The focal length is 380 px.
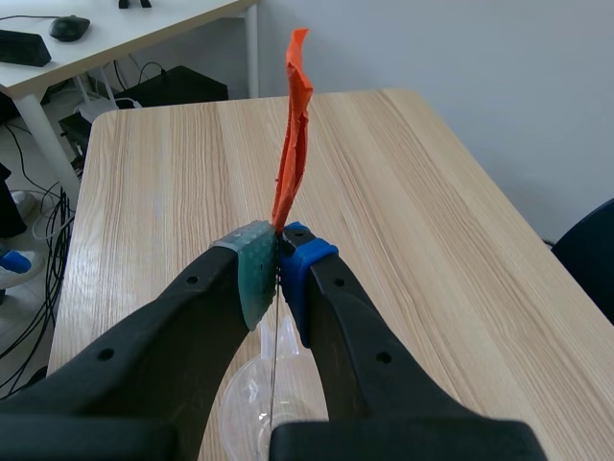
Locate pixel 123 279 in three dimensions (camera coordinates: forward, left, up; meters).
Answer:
(0.436, 0.222, -0.059)

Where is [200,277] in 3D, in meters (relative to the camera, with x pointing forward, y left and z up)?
(0.088, 0.027, -0.011)

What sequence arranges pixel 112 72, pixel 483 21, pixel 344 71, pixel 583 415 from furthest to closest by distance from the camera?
pixel 112 72, pixel 344 71, pixel 483 21, pixel 583 415

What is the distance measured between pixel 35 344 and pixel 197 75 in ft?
3.337

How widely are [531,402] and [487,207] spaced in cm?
28.0

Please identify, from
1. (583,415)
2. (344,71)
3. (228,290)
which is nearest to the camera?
(228,290)

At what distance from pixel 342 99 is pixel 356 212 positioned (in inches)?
12.02

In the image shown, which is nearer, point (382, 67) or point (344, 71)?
point (382, 67)

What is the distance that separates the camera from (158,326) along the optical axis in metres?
0.071

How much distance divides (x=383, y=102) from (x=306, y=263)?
0.699 m

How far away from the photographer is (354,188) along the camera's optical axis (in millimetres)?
565

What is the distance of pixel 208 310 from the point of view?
8.7cm

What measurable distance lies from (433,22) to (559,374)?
0.803 metres

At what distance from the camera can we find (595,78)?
28.95 inches

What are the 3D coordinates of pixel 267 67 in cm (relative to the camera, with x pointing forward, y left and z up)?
(131.5, 16.1, 56.5)

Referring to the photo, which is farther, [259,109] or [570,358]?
[259,109]

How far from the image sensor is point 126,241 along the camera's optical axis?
1.548ft

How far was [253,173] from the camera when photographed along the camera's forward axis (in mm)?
571

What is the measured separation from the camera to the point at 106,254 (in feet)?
1.500

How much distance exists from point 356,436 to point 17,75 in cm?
96.3

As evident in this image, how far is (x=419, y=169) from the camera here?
1.989 feet

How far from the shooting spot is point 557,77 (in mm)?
775

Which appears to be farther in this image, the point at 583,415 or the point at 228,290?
the point at 583,415
